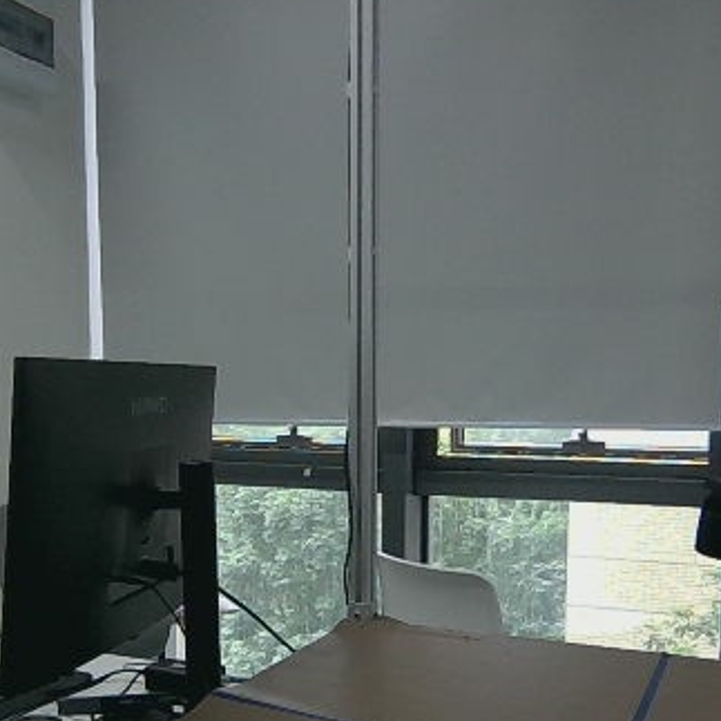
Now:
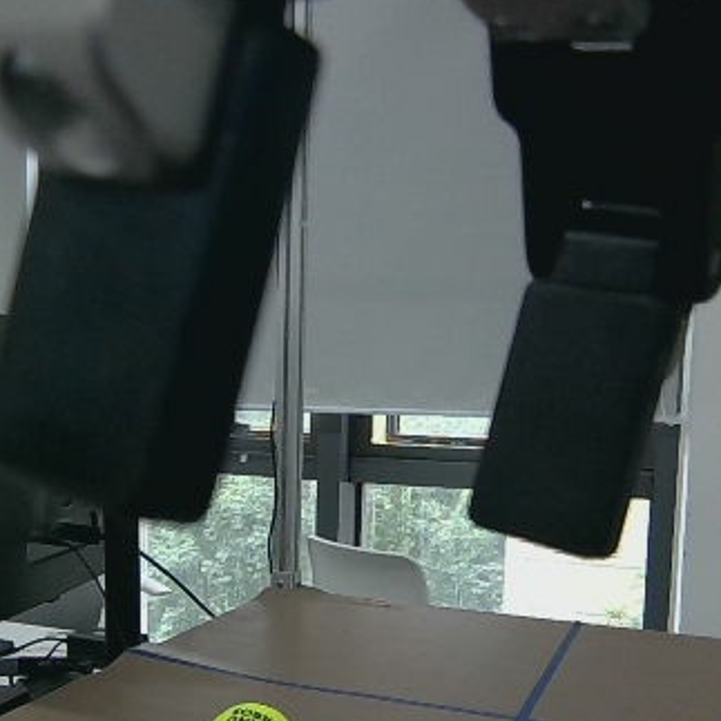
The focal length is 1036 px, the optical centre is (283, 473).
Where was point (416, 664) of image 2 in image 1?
[503, 704]
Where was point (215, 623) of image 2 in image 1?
[294, 659]
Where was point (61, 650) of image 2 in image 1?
[139, 683]
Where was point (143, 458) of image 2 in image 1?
moved
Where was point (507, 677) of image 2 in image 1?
[599, 719]
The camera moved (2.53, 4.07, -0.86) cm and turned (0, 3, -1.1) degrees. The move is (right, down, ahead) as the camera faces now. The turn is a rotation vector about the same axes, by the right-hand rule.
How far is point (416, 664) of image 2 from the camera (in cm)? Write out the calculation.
In image 1: (503, 704)
Lens distortion: small
With the camera's turn undone = (503, 704) rotated by (0, -3, 1.1) degrees = (442, 705)
Shift in y = 705 - 664 = 41 px
Pixels from centre = 705 - 473 = 232 px
Depth = (focal length * move down - pixels from centre * move ahead) / shift = (1036 * 4.07 - 232 * (-0.86)) / 41 = (4216.52 - (-199.52)) / 41 = 4416.04 / 41 = 107.7 cm
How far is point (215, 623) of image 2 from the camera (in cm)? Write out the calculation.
In image 1: (294, 659)
Lens distortion: small
With the camera's turn undone = (294, 659) rotated by (0, -3, 1.1) degrees = (236, 659)
Shift in y = 659 - 623 = 36 px
Pixels from centre = 659 - 473 = 186 px
Depth = (focal length * move down - pixels from centre * move ahead) / shift = (1036 * 4.07 - 186 * (-0.86)) / 36 = (4216.52 - (-159.96)) / 36 = 4376.48 / 36 = 121.6 cm
